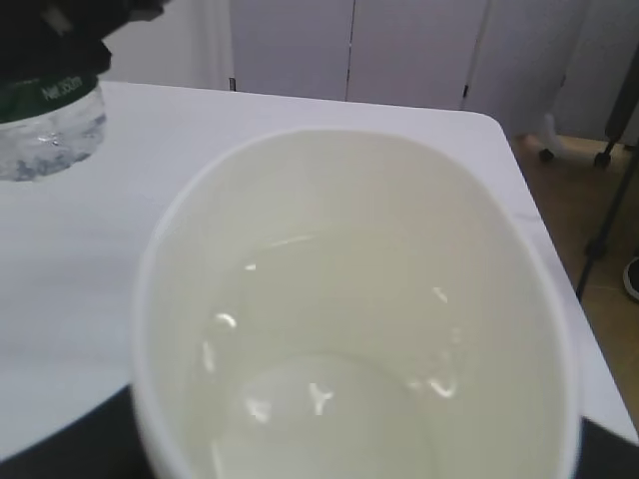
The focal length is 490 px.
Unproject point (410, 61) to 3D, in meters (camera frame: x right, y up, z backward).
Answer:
(0.232, 0.411, -1.253)

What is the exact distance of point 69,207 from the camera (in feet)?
1.209

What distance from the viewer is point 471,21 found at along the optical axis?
1.196 metres

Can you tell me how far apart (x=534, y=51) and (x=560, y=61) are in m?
0.077

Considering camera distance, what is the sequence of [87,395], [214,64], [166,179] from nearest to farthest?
[87,395] < [166,179] < [214,64]

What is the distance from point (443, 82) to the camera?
129.0 centimetres

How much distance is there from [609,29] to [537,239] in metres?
1.118

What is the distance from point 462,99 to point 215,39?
25.94 inches

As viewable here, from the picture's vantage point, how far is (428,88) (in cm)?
130.0

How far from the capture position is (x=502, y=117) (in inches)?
53.91

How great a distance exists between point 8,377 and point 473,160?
38.4cm

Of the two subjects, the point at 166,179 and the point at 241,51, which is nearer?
the point at 166,179

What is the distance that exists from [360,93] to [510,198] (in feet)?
3.134

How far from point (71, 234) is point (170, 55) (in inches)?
26.45

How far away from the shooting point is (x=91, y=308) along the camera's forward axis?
0.965 feet

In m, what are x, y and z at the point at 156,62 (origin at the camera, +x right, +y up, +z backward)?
(-0.291, 0.287, -0.881)

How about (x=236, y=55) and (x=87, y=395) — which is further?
(x=236, y=55)

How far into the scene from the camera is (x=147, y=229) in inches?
13.92

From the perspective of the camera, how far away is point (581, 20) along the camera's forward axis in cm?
120.0

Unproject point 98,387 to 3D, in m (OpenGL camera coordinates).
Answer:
(-0.114, -0.085, -0.255)

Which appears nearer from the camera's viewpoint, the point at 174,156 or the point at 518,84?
the point at 174,156

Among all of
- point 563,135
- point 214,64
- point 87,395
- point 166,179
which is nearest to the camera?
point 87,395

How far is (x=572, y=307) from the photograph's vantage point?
0.318 meters
